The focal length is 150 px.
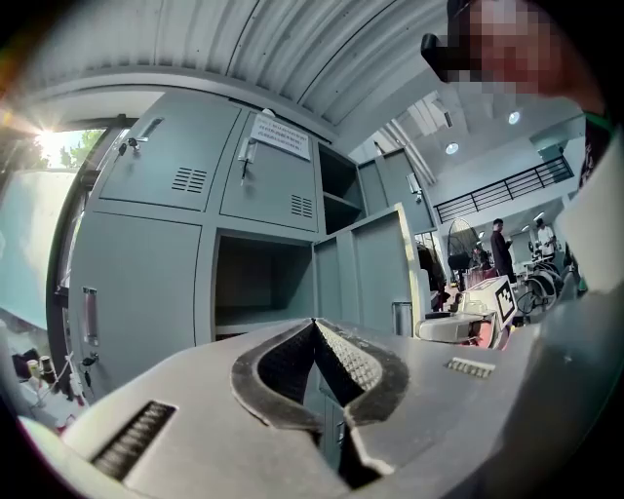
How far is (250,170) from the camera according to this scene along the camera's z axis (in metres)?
0.345

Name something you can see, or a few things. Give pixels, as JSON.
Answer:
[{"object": "bare shelf", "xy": [258, 316]}]

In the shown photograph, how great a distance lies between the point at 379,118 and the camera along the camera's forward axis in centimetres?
104.3

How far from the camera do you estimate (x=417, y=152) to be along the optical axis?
12.129 ft

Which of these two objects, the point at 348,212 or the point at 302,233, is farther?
the point at 348,212

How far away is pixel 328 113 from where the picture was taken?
1240 millimetres

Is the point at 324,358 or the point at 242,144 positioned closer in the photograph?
the point at 324,358

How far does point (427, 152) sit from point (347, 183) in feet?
18.856

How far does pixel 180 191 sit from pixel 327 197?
48.6 cm

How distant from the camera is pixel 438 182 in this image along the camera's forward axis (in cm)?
459.0

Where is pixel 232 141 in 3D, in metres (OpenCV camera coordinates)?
(-0.218, -0.298, 0.330)

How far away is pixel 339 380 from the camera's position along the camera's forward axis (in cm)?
7.0

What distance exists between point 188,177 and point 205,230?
135 millimetres

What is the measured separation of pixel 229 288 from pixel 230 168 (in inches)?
18.84

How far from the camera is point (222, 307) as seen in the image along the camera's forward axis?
0.518 m

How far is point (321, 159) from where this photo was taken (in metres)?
0.626

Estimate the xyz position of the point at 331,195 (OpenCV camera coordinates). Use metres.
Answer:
(0.084, -0.220, 0.587)
